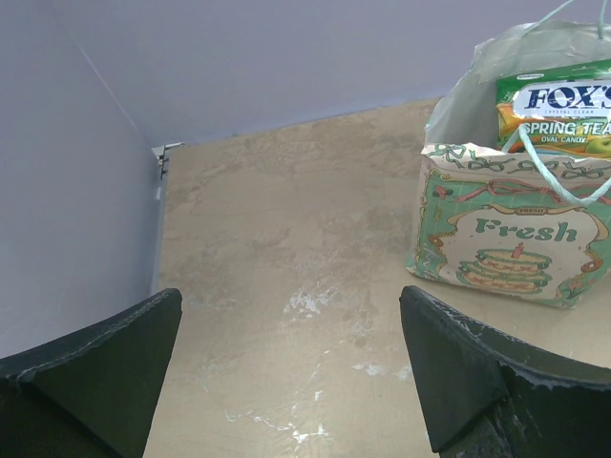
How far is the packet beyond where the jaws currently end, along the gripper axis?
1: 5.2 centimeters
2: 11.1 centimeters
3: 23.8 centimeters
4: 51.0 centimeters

3

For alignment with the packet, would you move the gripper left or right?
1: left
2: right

2

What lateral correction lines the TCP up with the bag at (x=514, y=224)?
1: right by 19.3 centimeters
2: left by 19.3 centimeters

1

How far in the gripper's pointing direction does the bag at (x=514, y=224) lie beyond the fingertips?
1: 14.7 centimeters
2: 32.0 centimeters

1

